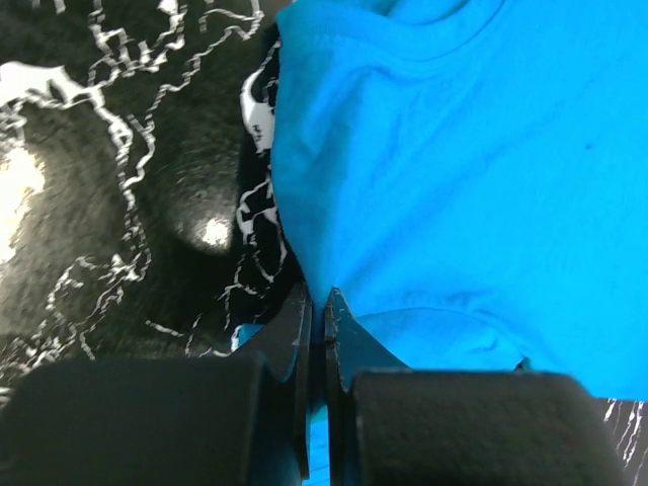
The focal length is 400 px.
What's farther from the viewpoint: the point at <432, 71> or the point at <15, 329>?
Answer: point at <432, 71>
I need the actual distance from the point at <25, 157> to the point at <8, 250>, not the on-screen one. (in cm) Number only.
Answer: 3.2
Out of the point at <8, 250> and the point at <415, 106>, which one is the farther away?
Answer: point at <415, 106>
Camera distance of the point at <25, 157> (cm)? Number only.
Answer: 13.3
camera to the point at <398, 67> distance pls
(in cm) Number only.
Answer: 18.1
